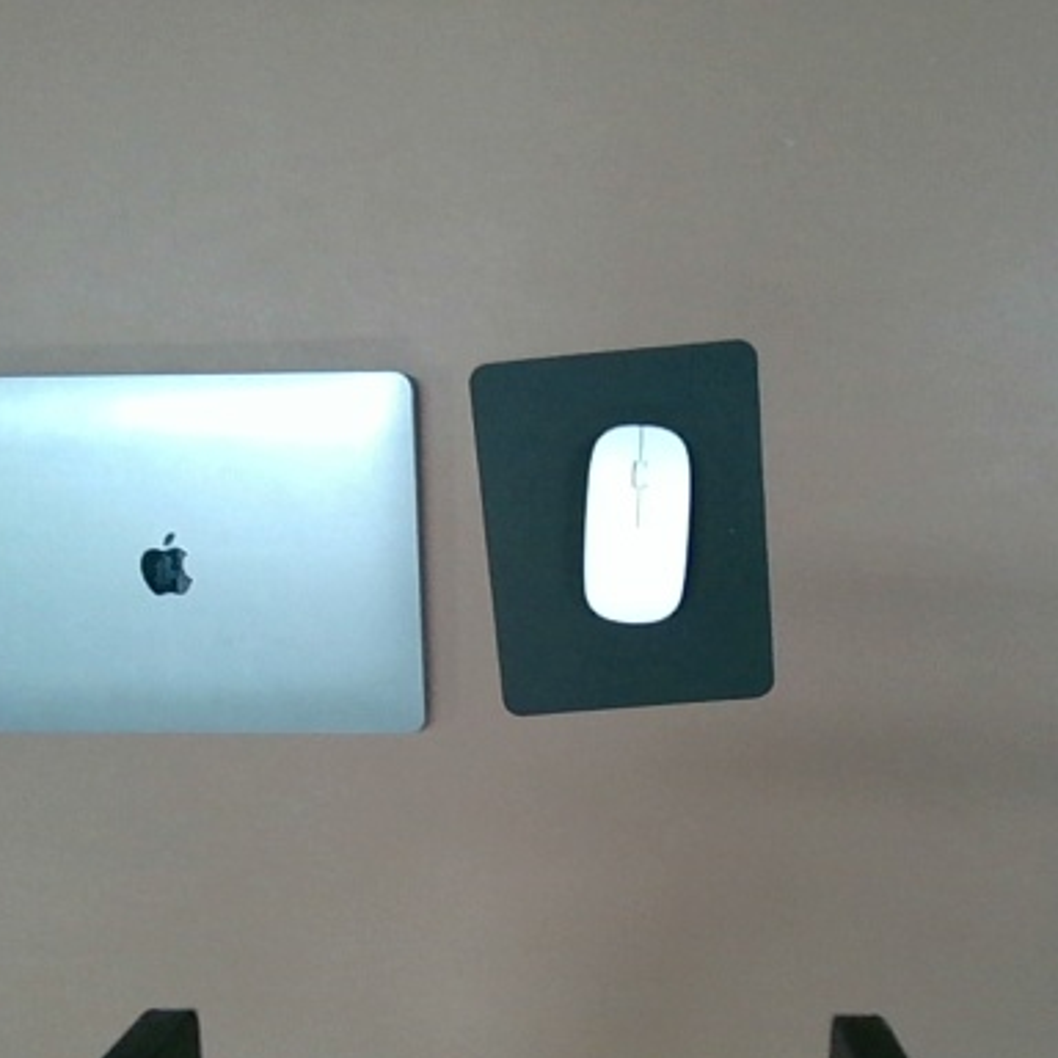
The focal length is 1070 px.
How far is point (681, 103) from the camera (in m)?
0.58
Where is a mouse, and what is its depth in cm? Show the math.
Pixel: (637, 478)
Opposite edges: (637, 425), (637, 624)
Size in pixels = 624 - 425 = 199 px
Actual size ≈ 11.3 cm
Distance = focal length × actual size / size in pixels = 1070 × 11.3 / 199 = 60.8 cm
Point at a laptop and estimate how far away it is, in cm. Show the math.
Pixel: (152, 552)
Opposite edges: (156, 375), (160, 730)
Size in pixels = √((160 - 156)² + (730 - 375)²) = 355 px
Actual size ≈ 21.1 cm
Distance = focal length × actual size / size in pixels = 1070 × 21.1 / 355 = 63.6 cm
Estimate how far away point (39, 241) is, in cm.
59.9
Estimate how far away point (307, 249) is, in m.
0.60
